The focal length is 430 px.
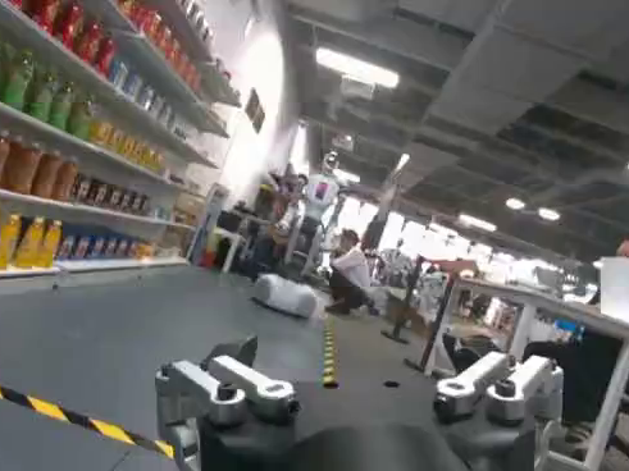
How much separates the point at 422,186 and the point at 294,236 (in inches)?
167.64

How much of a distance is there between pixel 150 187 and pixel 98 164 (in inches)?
35.93

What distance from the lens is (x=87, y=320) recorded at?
6.500ft

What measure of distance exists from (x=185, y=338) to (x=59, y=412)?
1.07 m

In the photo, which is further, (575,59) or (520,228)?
(520,228)

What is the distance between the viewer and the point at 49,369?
1371 millimetres

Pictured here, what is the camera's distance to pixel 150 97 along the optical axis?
9.991 ft

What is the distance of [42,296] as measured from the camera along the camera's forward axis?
212.5cm

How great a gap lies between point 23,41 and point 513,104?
5.34 meters

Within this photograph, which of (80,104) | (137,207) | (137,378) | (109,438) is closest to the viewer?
(109,438)

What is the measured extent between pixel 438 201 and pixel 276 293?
187.91 inches

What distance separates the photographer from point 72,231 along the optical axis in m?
2.49

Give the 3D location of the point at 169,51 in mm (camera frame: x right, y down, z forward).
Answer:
(-927, -1178, 2777)

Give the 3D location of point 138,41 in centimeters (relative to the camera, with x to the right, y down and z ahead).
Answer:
(-94.9, -105.0, 234.9)

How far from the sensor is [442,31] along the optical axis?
5.51 metres

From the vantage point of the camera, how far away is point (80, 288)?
2500mm

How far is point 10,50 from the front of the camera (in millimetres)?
1664

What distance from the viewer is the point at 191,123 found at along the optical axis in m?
4.11

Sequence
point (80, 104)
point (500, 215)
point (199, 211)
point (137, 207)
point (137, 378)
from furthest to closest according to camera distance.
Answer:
point (500, 215), point (199, 211), point (137, 207), point (80, 104), point (137, 378)

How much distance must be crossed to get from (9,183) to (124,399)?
1124mm

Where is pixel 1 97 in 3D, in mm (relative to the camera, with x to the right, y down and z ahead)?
(-1179, -519, 1653)

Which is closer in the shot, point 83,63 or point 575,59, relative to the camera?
point 83,63

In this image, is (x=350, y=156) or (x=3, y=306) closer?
(x=3, y=306)
